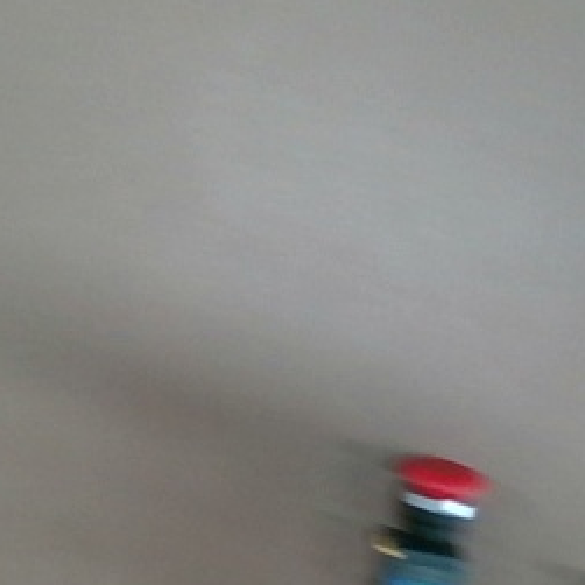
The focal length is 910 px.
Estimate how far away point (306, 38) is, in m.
0.405
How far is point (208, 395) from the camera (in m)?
0.431
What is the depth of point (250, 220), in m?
0.418
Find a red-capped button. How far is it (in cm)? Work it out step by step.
Pixel: (430, 476)
Endpoints: (396, 471), (488, 487)
Apparent span = √((488 - 396)² + (487 - 471)²) = 93 px
Actual span ≈ 4.4 cm
Distance = focal length × actual span / apparent span = 910 × 4.4 / 93 = 43.1 cm
